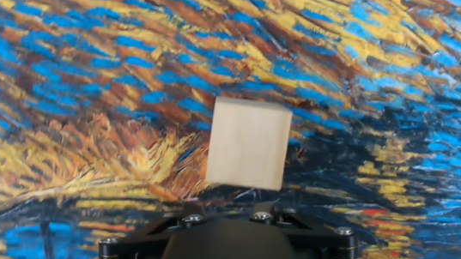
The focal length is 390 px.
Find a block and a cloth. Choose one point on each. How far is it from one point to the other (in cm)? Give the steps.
Block: pixel (248, 142), depth: about 29.9 cm
Cloth: pixel (81, 81), depth: about 34.6 cm
Gap in the image plane: about 15.5 cm
Depth gap = 34.6 - 29.9 = 4.7 cm
Straight-line distance = sqrt(gap in the image plane^2 + depth gap^2) = sqrt(15.5^2 + 4.7^2) = 16.2 cm
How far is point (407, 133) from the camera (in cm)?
36.4
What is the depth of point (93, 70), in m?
0.34
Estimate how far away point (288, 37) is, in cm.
34.9
